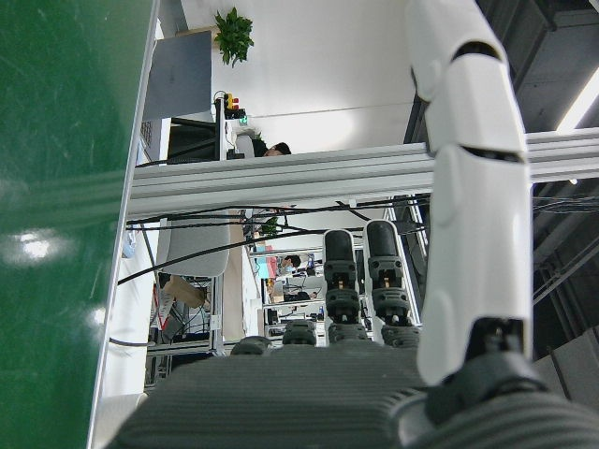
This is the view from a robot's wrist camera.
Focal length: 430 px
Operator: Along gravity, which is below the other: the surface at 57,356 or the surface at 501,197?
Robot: The surface at 57,356
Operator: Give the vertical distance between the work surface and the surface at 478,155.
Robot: 17.6 cm
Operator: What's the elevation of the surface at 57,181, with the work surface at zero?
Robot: 0.0 cm
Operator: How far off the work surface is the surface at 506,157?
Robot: 18.3 cm
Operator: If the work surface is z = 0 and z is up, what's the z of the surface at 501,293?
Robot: 16.5 cm
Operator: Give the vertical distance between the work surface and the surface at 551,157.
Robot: 46.7 cm
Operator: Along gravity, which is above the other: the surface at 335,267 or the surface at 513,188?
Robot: The surface at 513,188
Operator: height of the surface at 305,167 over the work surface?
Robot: 16.7 cm
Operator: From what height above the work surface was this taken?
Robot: 11.6 cm
